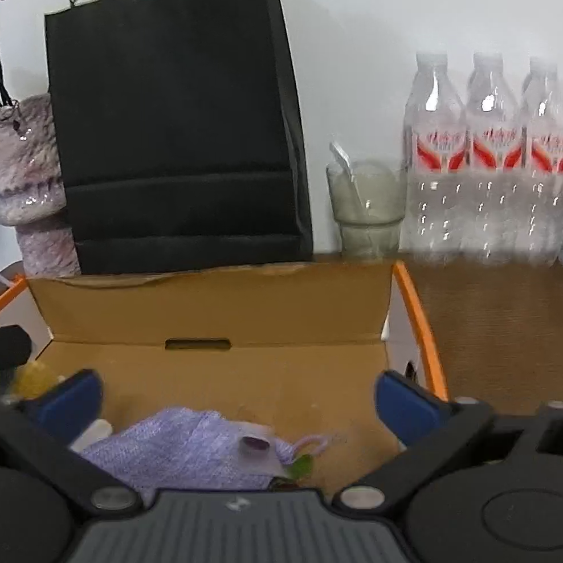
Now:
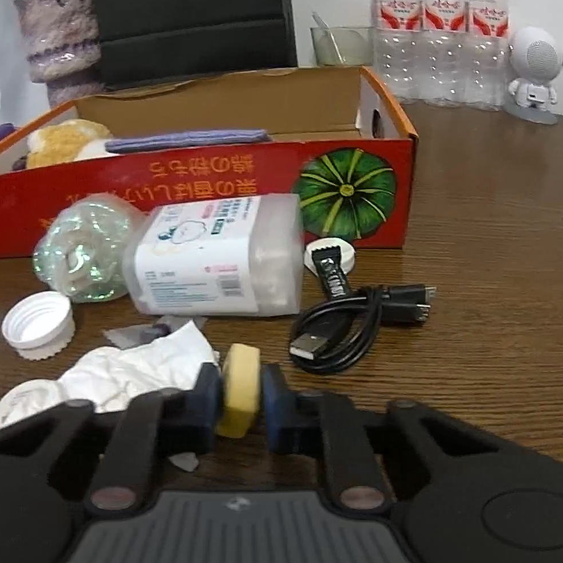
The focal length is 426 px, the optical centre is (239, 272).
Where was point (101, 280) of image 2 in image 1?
out of view
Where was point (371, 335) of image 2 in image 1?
out of view
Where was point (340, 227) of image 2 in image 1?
out of view
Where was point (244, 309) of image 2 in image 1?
out of view
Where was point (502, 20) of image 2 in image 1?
out of view
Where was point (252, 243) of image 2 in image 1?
out of view
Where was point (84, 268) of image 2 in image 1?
out of view
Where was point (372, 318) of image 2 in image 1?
out of view
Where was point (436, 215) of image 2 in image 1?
hidden
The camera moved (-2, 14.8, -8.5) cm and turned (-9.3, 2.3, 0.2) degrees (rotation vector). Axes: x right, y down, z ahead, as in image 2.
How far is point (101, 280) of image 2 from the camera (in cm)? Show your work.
Same point in image 1: out of view, so can't triangulate
Depth ≈ 21.3 cm
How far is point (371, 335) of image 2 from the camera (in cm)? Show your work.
Same point in image 1: out of view, so can't triangulate
Depth ≈ 17.2 cm
